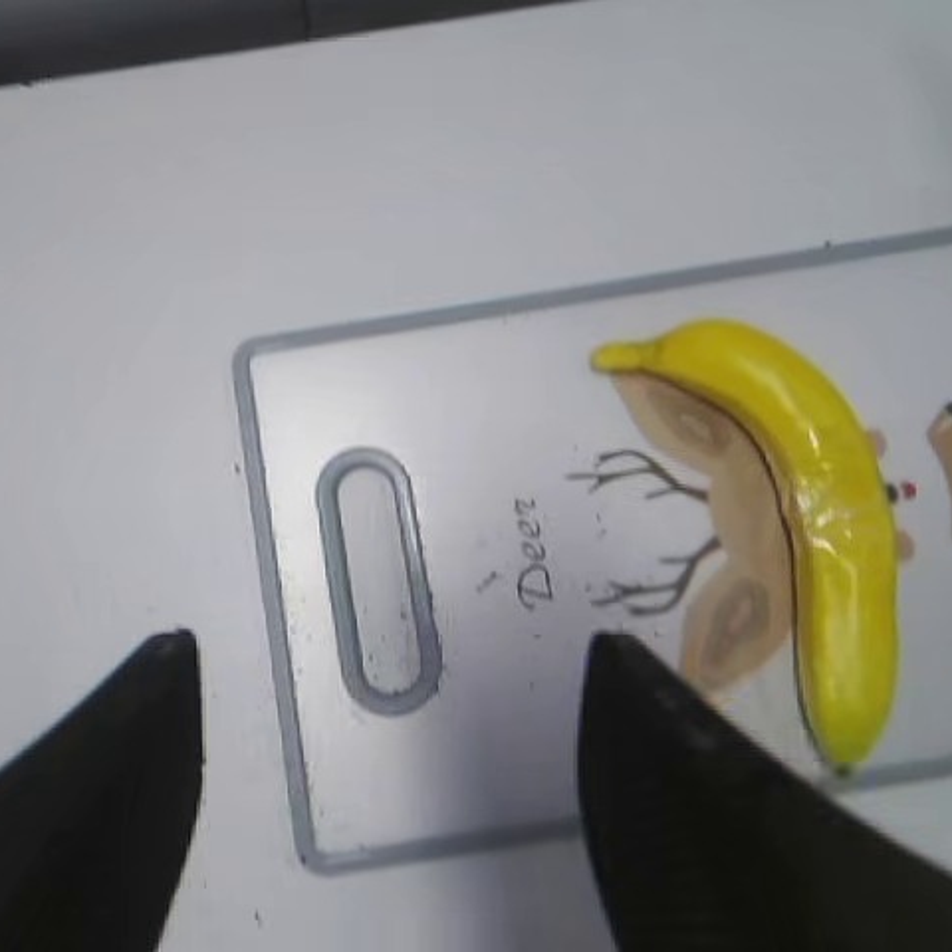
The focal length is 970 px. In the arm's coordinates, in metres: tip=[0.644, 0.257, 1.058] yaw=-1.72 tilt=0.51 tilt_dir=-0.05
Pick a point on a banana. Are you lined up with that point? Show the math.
Banana: at (728, 361)
Where the gripper would land: (414, 628)
Offset right in the image ≈ 0.119 m
Offset up in the image ≈ 0.104 m
Image right, in the arm's axes = (cos(yaw), sin(yaw)) = (cos(-1.72), sin(-1.72)) = (-0.149, -0.989)
Image up, in the arm's axes = (-sin(yaw), cos(yaw)) = (0.989, -0.149)
Move = offset right × image right + offset up × image up = 0.119 × (-0.149, -0.989) + 0.104 × (0.989, -0.149) = (0.085, -0.133) m
New position = tip + move = (0.644, 0.257) + (0.085, -0.133) = (0.729, 0.124) m
Length of the move = √(0.085² + (-0.133)²) = 0.158 m
Lined up (within 0.02 m)? 0.158 ≥ 0.02, so no
